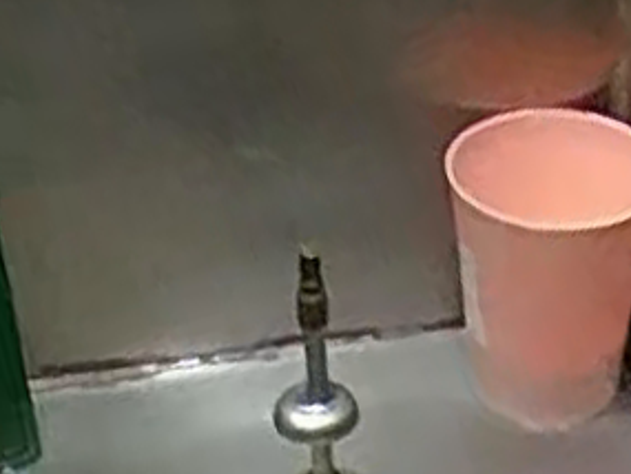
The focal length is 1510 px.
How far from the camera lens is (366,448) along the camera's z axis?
103.5 centimetres

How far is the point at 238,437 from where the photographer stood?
109.7 cm

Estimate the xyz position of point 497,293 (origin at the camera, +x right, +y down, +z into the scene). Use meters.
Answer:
(0.124, 0.039, 1.027)

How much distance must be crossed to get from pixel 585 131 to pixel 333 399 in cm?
25.9

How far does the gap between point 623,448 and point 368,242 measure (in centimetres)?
30.6

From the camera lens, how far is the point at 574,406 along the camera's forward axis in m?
1.068

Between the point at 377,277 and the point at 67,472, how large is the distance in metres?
0.309

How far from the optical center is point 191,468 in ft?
3.569

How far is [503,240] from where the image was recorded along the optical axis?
3.277ft

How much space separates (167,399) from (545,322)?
28.1 centimetres

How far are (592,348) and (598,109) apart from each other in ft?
0.564

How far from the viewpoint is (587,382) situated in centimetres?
106.1

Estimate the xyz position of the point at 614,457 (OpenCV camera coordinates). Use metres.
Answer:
(0.207, 0.154, 1.037)

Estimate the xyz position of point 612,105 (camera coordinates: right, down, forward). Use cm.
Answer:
(21.1, -9.4, 105.8)

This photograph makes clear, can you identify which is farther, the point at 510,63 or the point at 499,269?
the point at 510,63

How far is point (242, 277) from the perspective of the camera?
4.673ft

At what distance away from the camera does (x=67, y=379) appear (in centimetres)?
111.9

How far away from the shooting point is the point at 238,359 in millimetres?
1131

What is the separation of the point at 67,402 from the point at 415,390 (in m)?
0.248
